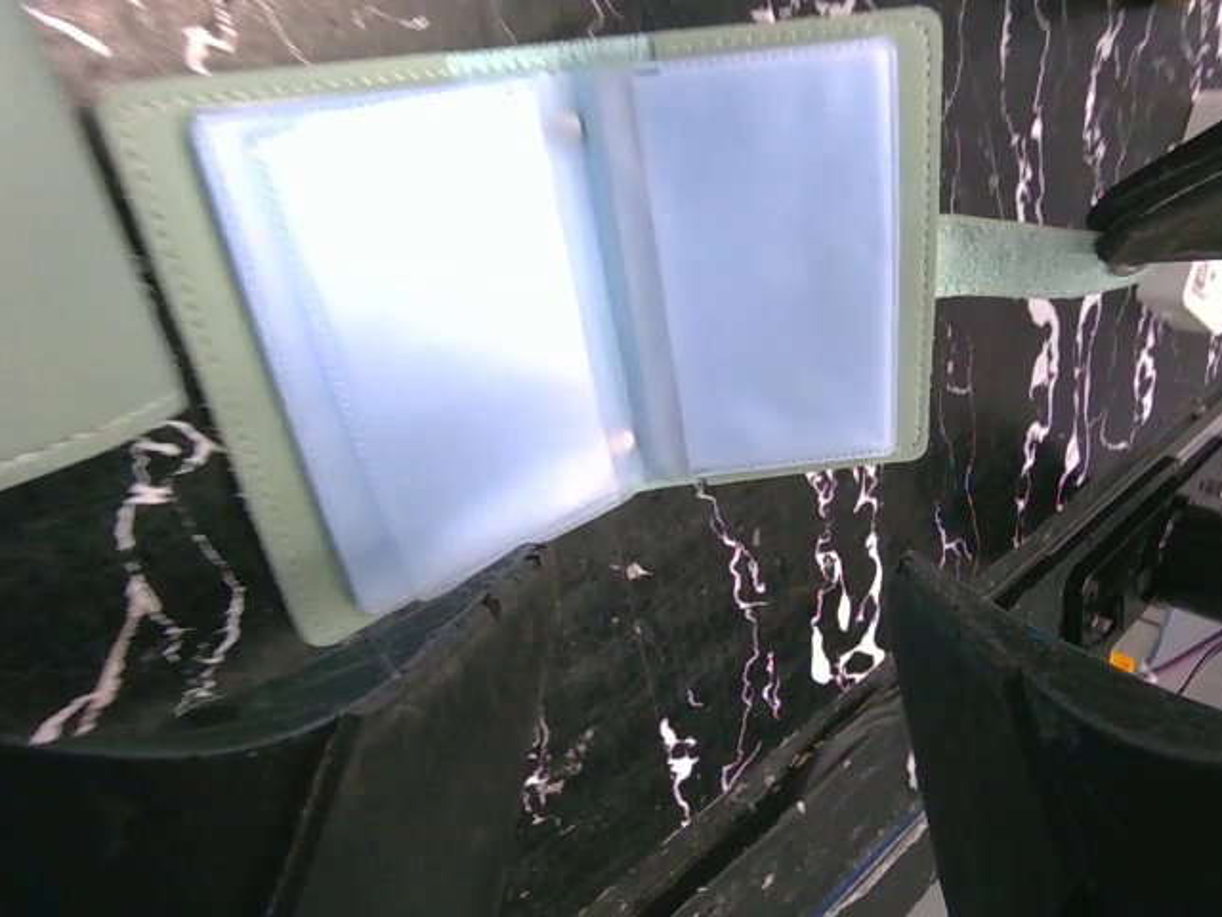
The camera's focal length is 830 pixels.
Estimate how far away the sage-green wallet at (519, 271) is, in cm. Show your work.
Actual span ≈ 14.9 cm
Edges: (197, 373), (937, 141)
Span in pixels = sqrt((937 - 197)^2 + (373 - 141)^2) = 776 px
Depth = focal length * actual span / span in pixels = 830 * 14.9 / 776 = 15.9 cm
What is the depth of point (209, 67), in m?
0.133
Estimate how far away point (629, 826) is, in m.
0.246
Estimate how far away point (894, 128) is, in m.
0.171
